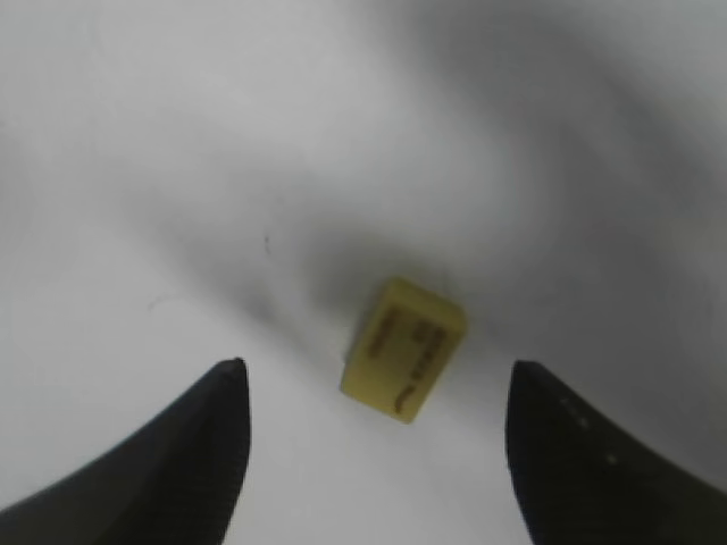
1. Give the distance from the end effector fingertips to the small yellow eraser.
1.0 inches.
